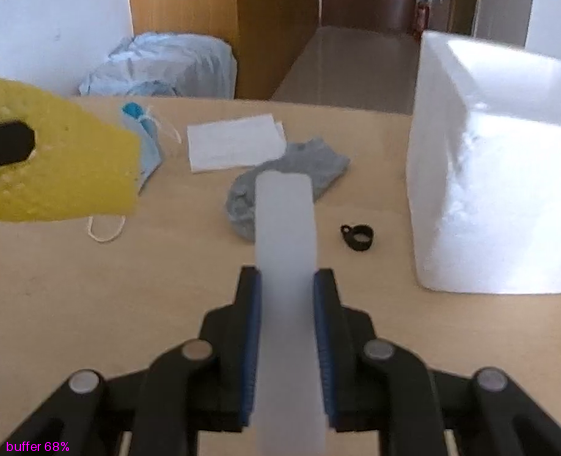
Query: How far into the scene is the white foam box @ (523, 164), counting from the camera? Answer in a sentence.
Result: The estimated depth of the white foam box @ (523, 164) from the camera is 7.4 inches.
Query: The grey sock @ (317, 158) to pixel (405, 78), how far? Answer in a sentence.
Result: The straight-line distance between the grey sock @ (317, 158) and pixel (405, 78) is 98.4 inches.
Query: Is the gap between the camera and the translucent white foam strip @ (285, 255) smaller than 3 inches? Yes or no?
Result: No
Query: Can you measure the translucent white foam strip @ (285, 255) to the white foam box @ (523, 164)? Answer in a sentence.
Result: Taking depth into account, the translucent white foam strip @ (285, 255) and the white foam box @ (523, 164) are 6.4 inches apart.
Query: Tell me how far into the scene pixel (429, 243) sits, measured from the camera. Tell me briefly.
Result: From the lens, pixel (429, 243) is about 10.2 inches away.
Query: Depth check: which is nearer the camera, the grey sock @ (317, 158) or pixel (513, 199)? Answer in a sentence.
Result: When the grey sock @ (317, 158) and pixel (513, 199) are compared by distance to the camera, the closer is pixel (513, 199).
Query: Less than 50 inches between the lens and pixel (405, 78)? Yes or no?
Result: No
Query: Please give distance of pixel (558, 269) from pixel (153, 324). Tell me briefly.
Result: The distance separating pixel (558, 269) and pixel (153, 324) is roughly 12.9 inches.
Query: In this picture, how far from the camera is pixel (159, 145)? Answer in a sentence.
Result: Seen from the camera, pixel (159, 145) lies at a depth of 16.9 inches.
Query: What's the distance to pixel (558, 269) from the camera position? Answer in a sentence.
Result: The estimated depth of pixel (558, 269) from the camera is 9.6 inches.
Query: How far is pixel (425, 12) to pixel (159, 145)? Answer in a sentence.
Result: Measured point to point, pixel (425, 12) and pixel (159, 145) are 147.5 inches apart.
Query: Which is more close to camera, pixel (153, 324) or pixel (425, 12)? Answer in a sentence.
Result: In the depth comparison of pixel (153, 324) and pixel (425, 12), the closer one is pixel (153, 324).
